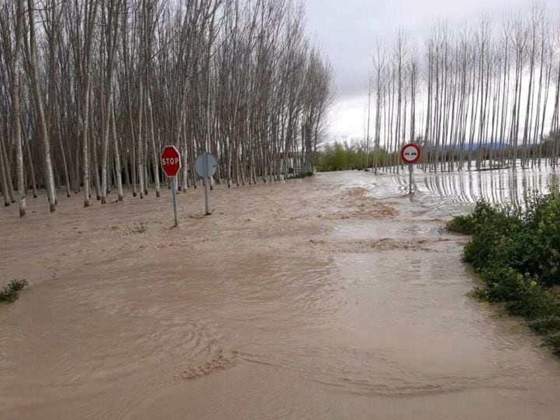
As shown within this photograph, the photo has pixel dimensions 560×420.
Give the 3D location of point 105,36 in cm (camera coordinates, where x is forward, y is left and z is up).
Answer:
(2072, 799, 795)

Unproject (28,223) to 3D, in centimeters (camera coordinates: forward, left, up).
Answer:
(1239, 691, -37)

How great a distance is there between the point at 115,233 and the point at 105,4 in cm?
1196

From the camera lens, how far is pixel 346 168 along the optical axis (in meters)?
65.2

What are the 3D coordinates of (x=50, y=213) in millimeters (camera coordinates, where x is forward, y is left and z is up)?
(14474, 7369, -111)

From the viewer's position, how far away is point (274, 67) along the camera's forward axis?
31.2 meters

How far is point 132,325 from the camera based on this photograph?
451 cm

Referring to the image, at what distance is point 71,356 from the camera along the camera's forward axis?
3839mm

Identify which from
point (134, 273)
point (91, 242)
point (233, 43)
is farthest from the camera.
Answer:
point (233, 43)

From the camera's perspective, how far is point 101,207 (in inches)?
636

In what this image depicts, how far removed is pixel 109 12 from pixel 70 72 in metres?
10.9

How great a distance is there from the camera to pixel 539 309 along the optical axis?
4.26 m

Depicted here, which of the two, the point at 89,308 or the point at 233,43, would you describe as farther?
the point at 233,43

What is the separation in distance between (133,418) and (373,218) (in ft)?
30.1

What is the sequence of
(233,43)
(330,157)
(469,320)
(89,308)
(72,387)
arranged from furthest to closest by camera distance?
(330,157), (233,43), (89,308), (469,320), (72,387)

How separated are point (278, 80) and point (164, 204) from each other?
1990 cm

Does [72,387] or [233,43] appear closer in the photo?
[72,387]

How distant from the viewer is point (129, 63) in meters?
22.1

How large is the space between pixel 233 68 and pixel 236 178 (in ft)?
22.3

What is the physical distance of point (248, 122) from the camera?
1229 inches

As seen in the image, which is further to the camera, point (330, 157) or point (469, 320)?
point (330, 157)

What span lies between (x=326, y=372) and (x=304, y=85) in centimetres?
3786

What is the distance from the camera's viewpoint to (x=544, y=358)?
137 inches
